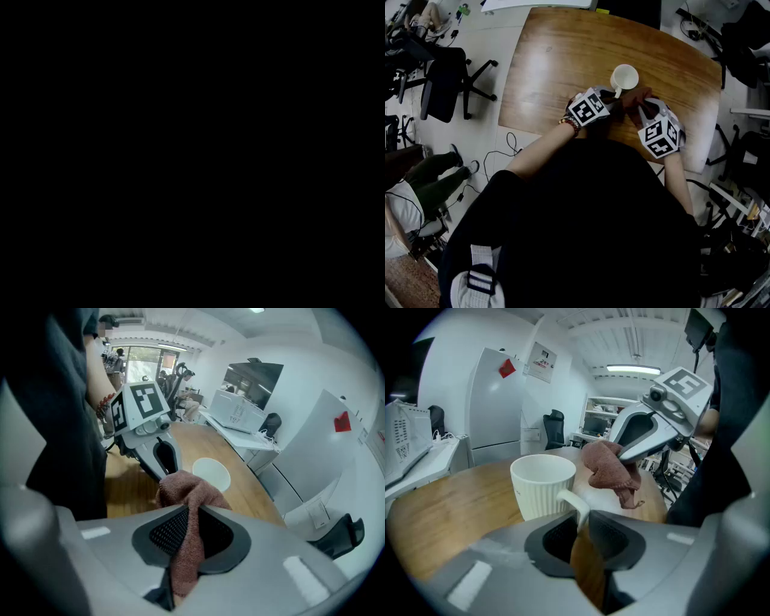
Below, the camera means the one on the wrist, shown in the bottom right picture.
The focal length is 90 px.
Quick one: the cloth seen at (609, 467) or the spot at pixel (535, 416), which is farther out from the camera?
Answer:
The spot at pixel (535, 416).
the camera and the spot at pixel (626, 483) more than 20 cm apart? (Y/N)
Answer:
N.
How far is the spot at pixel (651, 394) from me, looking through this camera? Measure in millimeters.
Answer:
Around 98 mm.
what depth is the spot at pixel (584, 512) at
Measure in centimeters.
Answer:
Around 9.7 cm.
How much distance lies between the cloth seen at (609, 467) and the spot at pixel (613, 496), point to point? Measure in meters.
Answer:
Around 0.171 m.
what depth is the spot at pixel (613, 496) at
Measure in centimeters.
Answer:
Around 23.6 cm.
